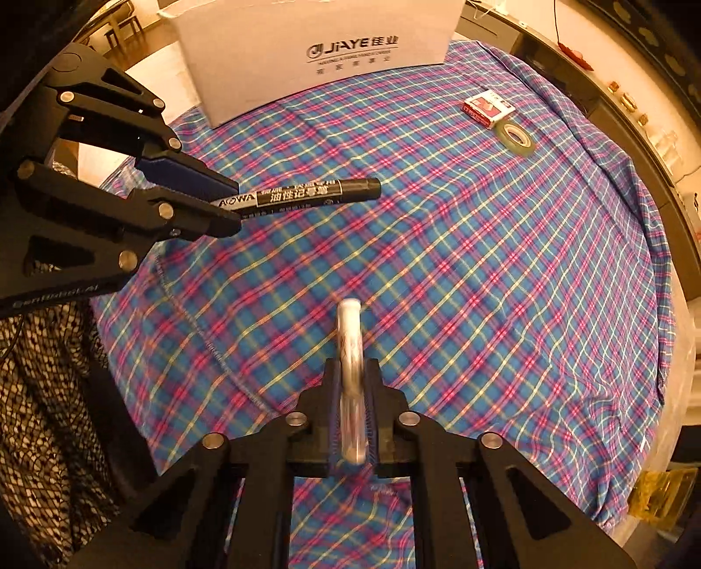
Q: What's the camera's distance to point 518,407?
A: 0.125 metres
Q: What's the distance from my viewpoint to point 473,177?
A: 0.176 metres
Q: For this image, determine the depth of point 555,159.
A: 0.196 metres
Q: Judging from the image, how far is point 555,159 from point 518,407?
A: 0.252 metres
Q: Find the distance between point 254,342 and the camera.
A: 0.136 metres
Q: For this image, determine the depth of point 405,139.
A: 0.186 metres
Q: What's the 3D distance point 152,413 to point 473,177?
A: 0.279 metres
